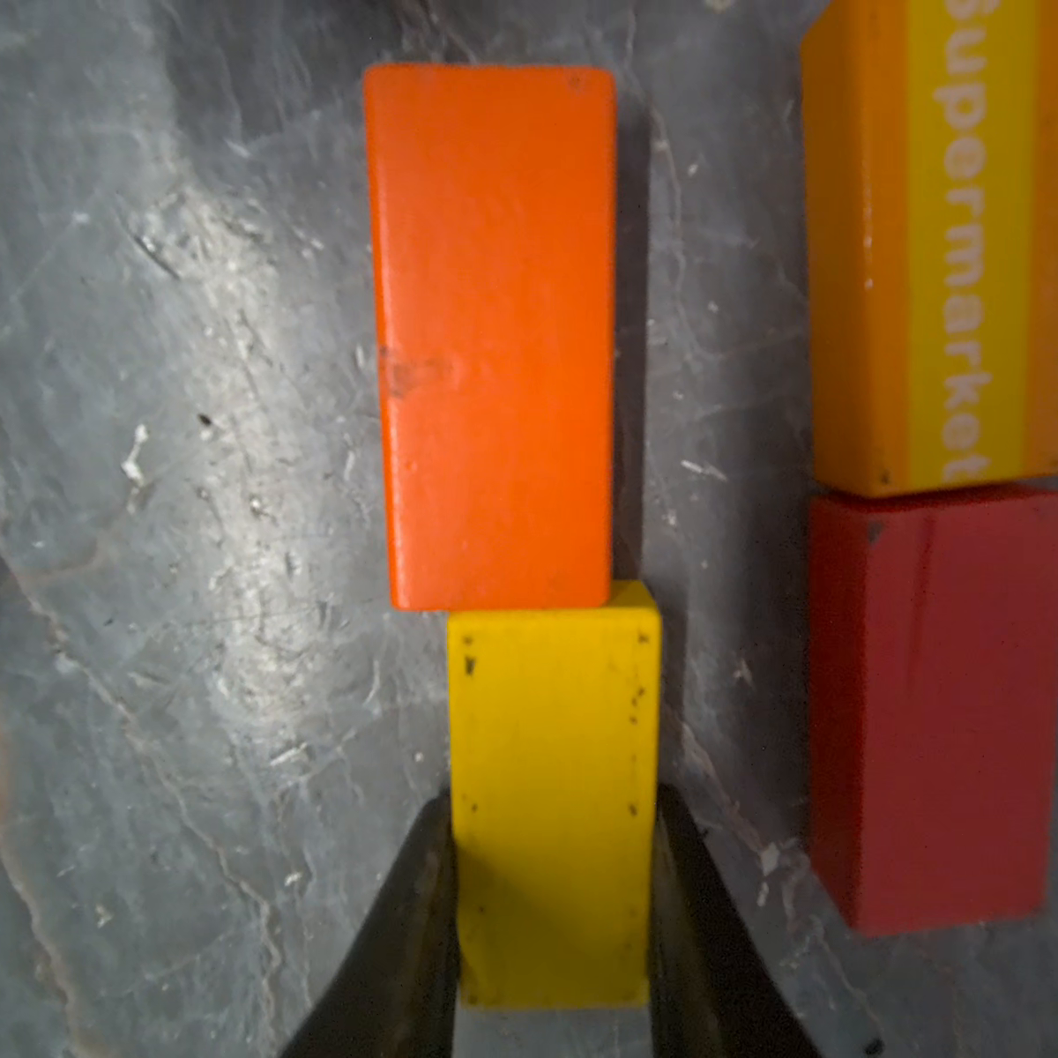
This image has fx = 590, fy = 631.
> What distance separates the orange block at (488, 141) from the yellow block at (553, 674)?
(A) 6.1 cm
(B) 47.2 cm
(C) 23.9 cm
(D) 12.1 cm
A
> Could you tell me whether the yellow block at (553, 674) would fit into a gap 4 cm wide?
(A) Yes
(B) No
A
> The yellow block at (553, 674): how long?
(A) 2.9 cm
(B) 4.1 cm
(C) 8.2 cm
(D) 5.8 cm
D
